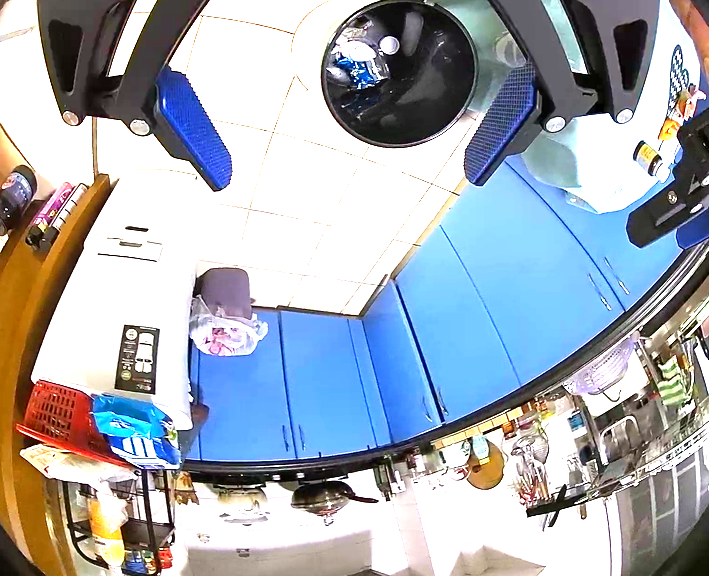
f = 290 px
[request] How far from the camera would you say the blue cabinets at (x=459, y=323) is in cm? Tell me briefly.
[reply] Around 96.5 cm.
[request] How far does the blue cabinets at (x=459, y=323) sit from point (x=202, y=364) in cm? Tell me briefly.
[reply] Roughly 101.7 cm.
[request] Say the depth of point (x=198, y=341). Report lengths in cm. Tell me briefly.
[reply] Estimated at 100.1 cm.
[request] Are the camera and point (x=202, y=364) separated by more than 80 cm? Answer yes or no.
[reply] Yes.
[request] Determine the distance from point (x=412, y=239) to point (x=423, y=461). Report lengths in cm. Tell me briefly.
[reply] About 120.6 cm apart.
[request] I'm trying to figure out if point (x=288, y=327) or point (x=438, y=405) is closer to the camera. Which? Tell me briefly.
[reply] Point (x=438, y=405) is closer.
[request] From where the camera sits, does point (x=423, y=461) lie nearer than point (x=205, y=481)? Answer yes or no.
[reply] No.
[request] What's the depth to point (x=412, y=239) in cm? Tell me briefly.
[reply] Looks like 122.1 cm.
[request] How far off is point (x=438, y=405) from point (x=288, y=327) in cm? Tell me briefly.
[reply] 77.6 cm or so.
